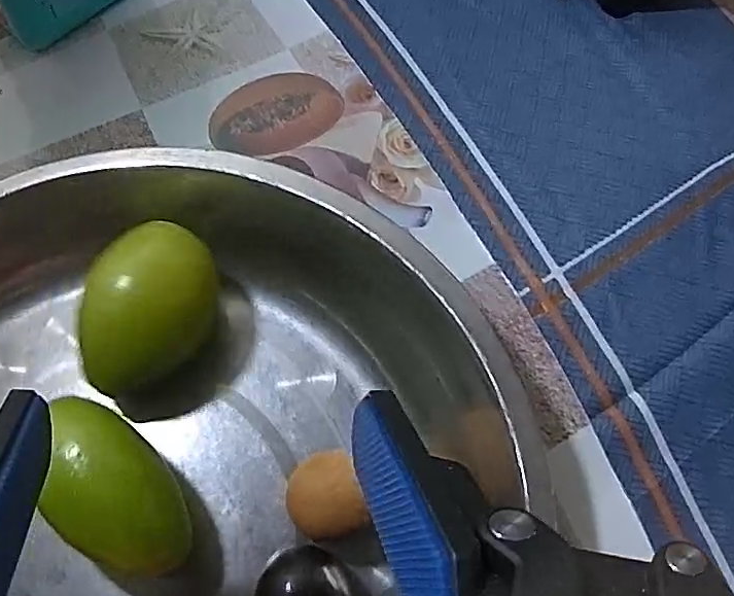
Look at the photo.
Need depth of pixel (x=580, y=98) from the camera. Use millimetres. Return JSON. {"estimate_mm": 244}
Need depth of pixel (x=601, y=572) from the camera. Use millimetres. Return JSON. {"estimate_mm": 82}
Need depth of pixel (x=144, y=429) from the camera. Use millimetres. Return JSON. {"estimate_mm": 183}
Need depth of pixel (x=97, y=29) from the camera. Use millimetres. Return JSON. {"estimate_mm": 258}
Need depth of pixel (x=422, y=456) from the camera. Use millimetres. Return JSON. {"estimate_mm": 101}
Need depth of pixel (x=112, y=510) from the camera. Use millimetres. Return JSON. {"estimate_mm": 143}
